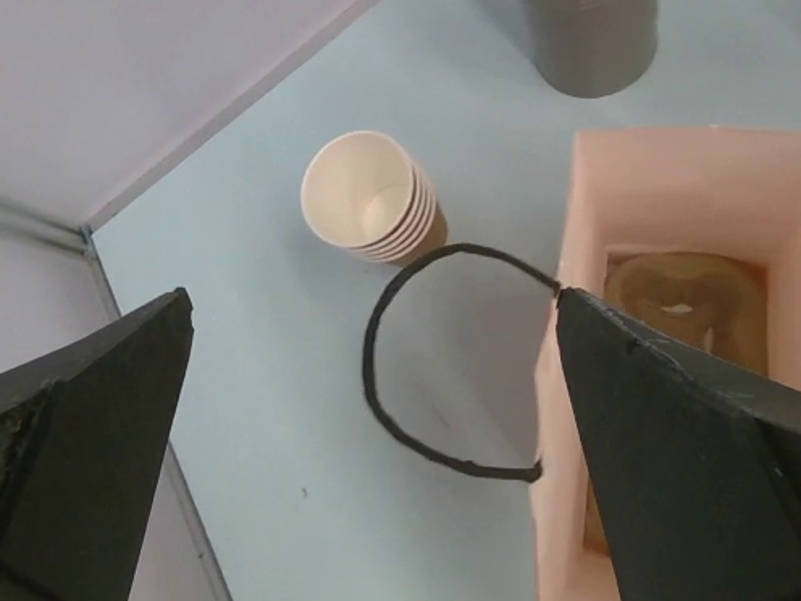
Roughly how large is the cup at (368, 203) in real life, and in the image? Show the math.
Physical span ≈ 10.7 cm
Opposite edges: (337, 140), (399, 264)
Span in the image = sqrt((399 - 337)^2 + (264 - 140)^2) = 139 px
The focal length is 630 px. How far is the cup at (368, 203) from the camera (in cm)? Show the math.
Distance from the camera = focal length * physical span / span in the image = 630 * 10.7 / 139 = 48.5 cm
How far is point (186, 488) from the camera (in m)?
0.591
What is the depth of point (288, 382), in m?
0.583
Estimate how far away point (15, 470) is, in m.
0.079
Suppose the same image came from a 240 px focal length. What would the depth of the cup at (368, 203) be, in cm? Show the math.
Distance from the camera = focal length * physical span / span in the image = 240 * 10.7 / 139 = 18.5 cm
